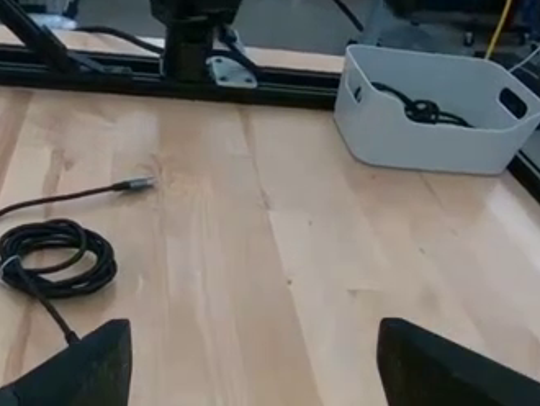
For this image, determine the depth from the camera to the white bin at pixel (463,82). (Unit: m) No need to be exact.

0.62

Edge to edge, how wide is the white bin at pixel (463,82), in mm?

202

